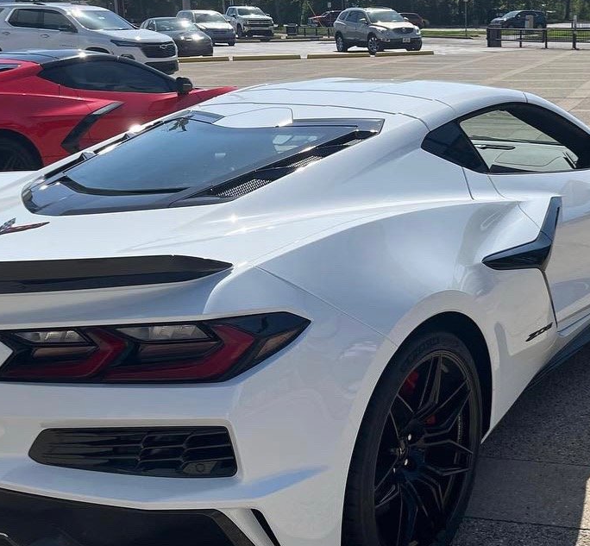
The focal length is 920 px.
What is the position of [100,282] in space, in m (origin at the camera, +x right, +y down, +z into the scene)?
(-0.44, 0.02, 2.06)

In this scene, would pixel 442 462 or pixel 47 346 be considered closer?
pixel 47 346

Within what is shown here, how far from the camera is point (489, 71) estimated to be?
23.7 meters

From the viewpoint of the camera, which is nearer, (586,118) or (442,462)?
(442,462)

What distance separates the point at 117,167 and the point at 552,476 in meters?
1.86

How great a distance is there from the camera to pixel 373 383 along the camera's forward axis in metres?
2.29

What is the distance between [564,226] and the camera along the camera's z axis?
344cm

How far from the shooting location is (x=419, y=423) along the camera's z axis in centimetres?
260

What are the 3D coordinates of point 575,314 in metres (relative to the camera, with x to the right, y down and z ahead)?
(1.09, 0.16, 3.61)

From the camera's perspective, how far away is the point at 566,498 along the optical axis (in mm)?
3062

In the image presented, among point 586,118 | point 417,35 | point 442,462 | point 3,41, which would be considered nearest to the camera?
point 442,462

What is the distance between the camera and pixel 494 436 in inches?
140

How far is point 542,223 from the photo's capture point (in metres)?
3.30

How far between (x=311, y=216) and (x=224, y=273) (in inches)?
21.5

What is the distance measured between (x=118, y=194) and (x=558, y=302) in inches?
64.4

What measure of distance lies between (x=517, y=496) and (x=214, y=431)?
57.4 inches

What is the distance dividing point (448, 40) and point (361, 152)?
160ft

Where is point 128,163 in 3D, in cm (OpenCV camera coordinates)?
(-59, -39, 328)

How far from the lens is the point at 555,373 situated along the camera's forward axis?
415cm

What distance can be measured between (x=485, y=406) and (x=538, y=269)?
55 cm

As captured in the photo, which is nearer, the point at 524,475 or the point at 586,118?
the point at 524,475

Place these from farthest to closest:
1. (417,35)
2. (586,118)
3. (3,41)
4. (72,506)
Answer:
(417,35) > (3,41) > (586,118) > (72,506)

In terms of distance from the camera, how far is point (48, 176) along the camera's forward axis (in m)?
3.42
